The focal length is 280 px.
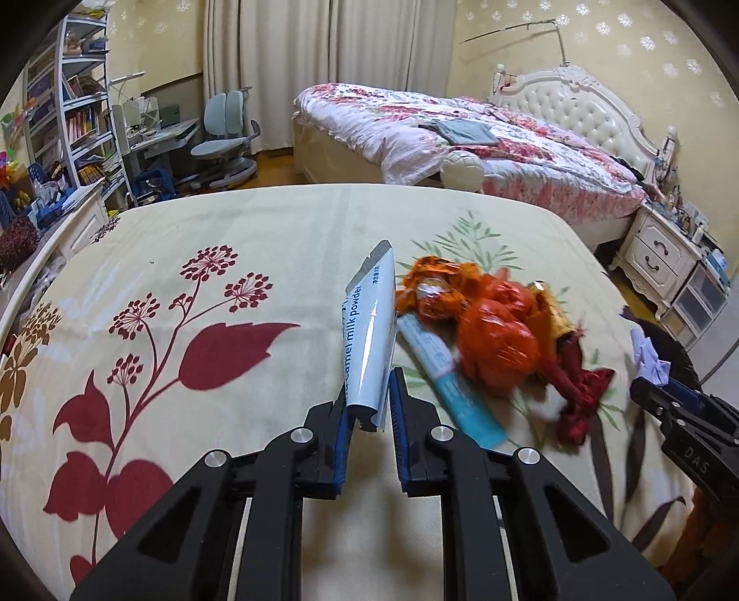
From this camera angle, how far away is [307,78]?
6.200ft

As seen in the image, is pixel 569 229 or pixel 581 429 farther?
pixel 569 229

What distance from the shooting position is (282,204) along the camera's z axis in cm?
30.3

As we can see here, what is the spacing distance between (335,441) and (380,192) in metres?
0.314

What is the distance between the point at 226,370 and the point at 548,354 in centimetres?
19.2

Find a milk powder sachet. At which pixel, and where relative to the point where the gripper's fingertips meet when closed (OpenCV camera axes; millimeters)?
[370, 341], offset (0, -23, -23)

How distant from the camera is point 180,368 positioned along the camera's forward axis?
151 millimetres

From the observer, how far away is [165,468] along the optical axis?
0.106 metres

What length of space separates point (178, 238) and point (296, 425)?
10.06 inches

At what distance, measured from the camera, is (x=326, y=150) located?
1157mm

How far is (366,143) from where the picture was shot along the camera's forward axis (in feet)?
2.193

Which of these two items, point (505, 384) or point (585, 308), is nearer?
point (505, 384)

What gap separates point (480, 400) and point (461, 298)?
0.059 meters

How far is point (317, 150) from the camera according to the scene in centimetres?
142.8

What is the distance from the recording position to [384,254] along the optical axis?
0.133 m

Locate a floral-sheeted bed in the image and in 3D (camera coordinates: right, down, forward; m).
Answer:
[277,240], at (-0.088, -0.066, 0.249)

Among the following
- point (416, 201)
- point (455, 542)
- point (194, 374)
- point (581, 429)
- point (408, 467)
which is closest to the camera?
point (455, 542)

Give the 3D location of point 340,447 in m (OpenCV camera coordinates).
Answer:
(-0.009, 0.038, 0.072)

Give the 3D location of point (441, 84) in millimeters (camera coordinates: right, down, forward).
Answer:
(784, -2510, 2341)
